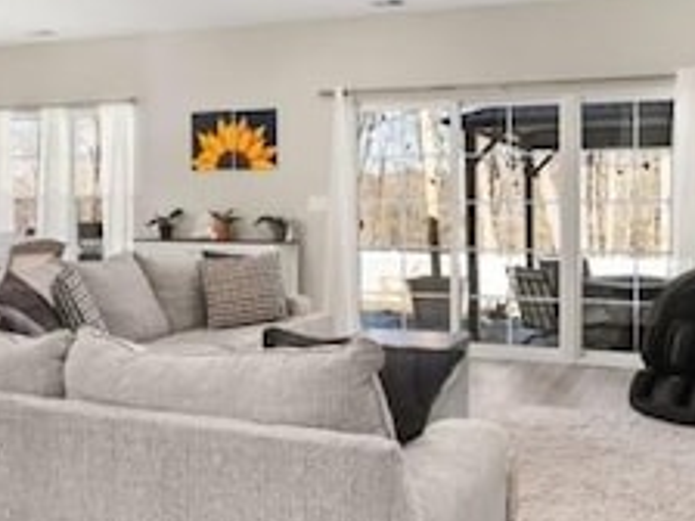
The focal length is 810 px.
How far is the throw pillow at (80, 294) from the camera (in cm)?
385.4
